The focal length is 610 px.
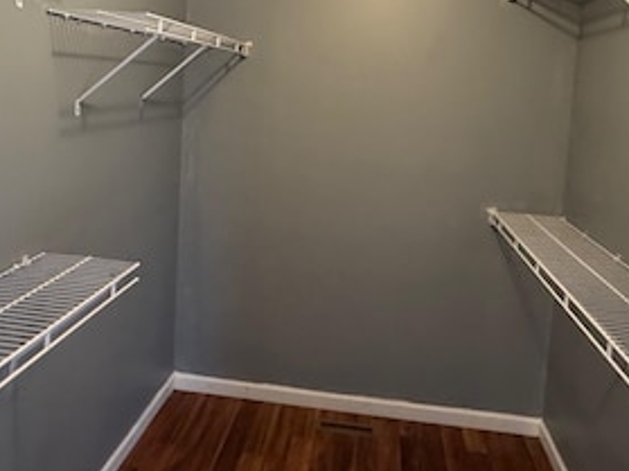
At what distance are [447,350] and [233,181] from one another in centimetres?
121

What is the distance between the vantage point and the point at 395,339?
2877mm

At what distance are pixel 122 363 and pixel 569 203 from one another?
1884 millimetres

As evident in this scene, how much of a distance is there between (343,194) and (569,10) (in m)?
1.22

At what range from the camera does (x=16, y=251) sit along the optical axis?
5.22 ft

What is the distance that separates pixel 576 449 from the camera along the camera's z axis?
2.42m

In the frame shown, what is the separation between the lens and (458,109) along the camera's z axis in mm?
2583

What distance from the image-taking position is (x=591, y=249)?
7.10ft

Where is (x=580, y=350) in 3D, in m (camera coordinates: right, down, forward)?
(0.97, 0.40, 2.38)

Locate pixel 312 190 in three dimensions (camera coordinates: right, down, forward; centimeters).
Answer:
(-1, -22, 275)

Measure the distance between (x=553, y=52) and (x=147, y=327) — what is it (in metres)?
2.04

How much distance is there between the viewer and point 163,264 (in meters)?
2.72

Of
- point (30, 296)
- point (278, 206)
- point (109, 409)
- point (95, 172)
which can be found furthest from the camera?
point (278, 206)

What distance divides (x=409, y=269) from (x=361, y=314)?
0.98 feet

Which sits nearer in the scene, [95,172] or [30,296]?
[30,296]

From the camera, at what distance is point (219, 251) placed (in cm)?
287

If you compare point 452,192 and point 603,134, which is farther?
point 452,192

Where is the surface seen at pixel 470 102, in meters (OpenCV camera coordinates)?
(0.66, -0.58, 2.57)

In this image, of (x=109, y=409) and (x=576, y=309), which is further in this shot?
(x=109, y=409)

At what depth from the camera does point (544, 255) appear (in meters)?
2.03

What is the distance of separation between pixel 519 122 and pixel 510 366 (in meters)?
1.07

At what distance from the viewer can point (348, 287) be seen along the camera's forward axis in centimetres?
284

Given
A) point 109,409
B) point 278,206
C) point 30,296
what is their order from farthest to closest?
point 278,206 → point 109,409 → point 30,296
